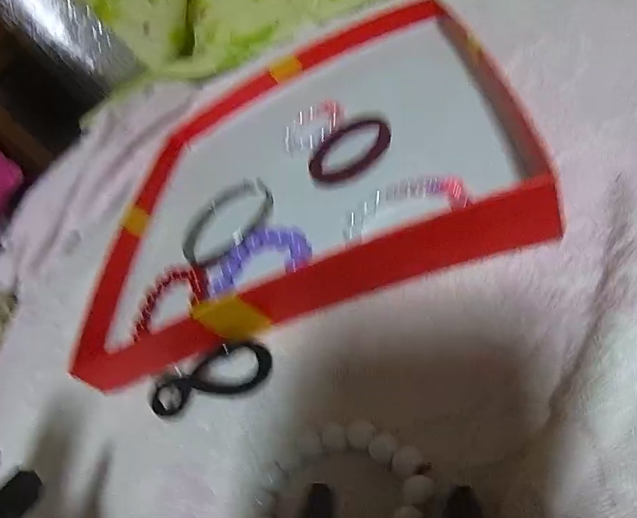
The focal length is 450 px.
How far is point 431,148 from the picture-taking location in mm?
214

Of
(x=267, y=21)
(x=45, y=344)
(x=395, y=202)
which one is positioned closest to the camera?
(x=395, y=202)

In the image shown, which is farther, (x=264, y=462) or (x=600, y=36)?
(x=600, y=36)

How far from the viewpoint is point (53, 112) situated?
36.95 inches

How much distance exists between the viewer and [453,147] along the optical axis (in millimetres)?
207

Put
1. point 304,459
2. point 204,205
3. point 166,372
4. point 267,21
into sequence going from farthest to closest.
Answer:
point 267,21, point 204,205, point 166,372, point 304,459

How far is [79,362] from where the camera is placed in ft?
0.785

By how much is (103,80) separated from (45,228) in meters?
0.550

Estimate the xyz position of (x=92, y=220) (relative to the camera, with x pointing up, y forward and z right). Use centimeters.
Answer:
(7.3, 57.6, -32.0)

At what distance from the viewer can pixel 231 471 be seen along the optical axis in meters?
0.161

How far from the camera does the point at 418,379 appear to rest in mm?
143

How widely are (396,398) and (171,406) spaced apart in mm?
121

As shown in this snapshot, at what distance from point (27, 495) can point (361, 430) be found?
153 millimetres

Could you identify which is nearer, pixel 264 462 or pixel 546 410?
pixel 546 410

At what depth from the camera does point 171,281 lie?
0.871 feet

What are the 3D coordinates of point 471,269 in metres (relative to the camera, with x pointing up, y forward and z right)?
(-0.003, 0.161, 0.057)

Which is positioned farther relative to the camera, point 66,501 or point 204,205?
point 204,205

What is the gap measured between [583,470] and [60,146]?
1.165 m

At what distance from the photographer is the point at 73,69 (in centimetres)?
92.9

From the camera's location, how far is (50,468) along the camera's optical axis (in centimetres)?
26.0

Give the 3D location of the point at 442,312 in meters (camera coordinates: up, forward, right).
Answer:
(-0.019, 0.155, 0.045)

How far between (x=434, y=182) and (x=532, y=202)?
0.060m

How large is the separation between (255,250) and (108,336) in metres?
0.122
